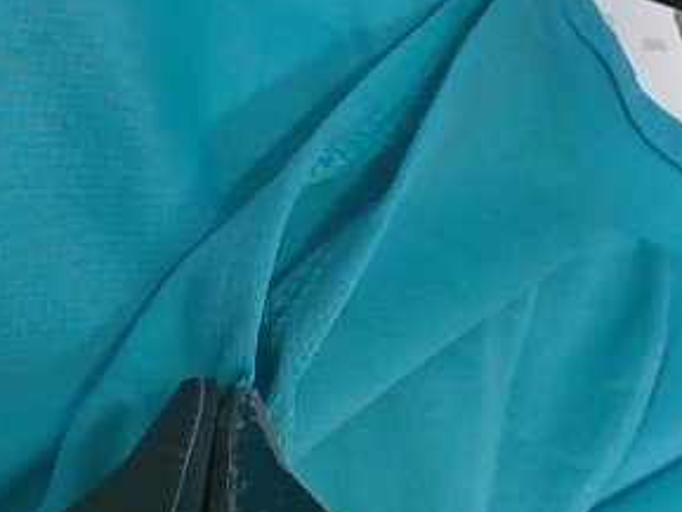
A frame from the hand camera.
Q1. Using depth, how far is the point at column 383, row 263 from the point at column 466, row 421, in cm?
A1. 4.1 cm

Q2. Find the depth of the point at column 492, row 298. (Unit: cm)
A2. 20.4 cm

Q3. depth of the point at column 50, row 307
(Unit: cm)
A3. 15.3 cm

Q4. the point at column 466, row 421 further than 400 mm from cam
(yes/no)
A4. No

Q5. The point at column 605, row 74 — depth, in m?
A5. 0.253 m

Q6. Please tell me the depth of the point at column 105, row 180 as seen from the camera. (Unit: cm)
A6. 15.9 cm

